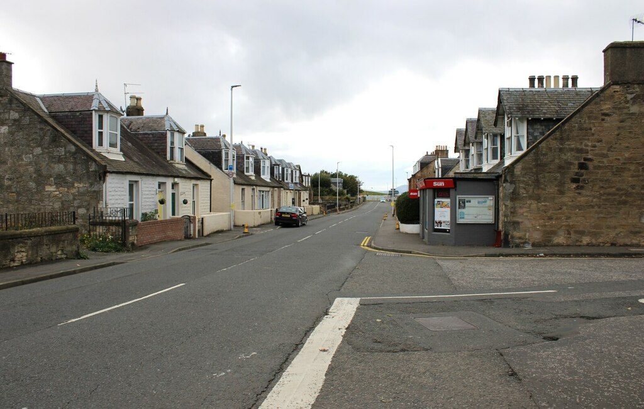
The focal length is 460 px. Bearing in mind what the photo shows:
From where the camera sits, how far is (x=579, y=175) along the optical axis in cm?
1842

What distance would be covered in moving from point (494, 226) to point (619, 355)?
47.9 ft

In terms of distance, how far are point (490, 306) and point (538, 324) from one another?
1.37 meters

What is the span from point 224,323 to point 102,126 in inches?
671

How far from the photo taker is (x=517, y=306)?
8414mm

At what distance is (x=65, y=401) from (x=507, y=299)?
772cm

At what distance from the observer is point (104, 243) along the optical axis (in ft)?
58.5

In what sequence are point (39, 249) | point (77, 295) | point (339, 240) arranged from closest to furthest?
point (77, 295)
point (39, 249)
point (339, 240)

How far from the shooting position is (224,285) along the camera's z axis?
412 inches

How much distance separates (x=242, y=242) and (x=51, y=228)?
33.2ft

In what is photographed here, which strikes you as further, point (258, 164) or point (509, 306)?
point (258, 164)

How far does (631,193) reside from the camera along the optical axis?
18281 millimetres

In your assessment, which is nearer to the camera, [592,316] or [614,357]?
[614,357]

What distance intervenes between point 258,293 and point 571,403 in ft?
21.1

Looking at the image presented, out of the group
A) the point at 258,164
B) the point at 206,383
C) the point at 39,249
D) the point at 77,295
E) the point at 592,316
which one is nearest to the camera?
the point at 206,383

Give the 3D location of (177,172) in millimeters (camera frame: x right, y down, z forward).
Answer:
(-8399, -1840, 26625)

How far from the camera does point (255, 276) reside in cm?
1195

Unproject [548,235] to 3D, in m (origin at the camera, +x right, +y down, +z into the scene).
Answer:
(9.12, 1.26, 18.53)

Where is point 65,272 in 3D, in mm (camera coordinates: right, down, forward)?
(-7132, 1894, 12758)

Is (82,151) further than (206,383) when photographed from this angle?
Yes

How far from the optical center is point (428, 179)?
20.5m

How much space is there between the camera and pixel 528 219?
730 inches

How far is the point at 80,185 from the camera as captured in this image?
19297mm
